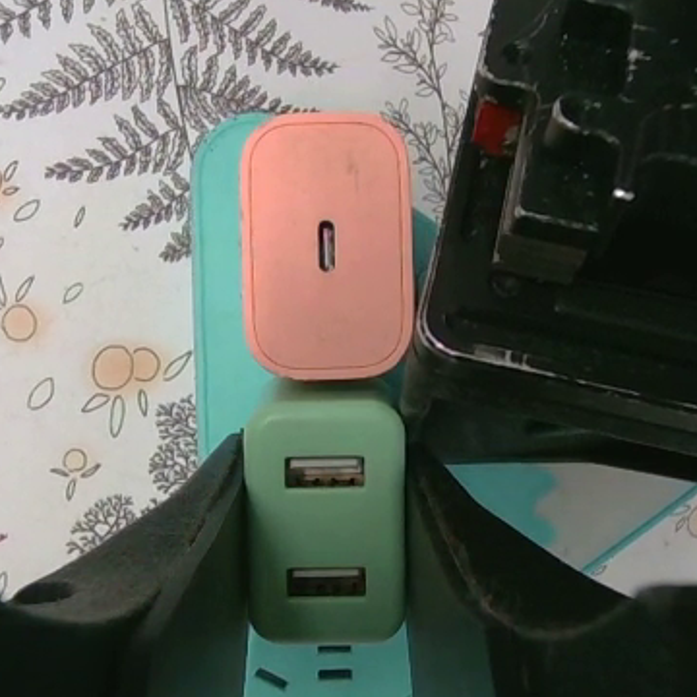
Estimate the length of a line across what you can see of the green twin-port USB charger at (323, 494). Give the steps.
Physical size ≈ 4.0 cm
Endpoints: (322, 391), (325, 643)
Size in the image = √((325 - 322)² + (643 - 391)²) = 252 px
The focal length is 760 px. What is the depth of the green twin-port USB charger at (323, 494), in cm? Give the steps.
Depth = focal length · physical size / size in the image = 760 · 4.0 / 252 = 12.1 cm
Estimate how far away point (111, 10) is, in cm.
18.3
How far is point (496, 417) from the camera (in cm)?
13.3
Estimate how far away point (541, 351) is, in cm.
8.6
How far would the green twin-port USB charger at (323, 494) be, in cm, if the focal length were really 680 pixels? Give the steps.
Depth = focal length · physical size / size in the image = 680 · 4.0 / 252 = 10.8 cm
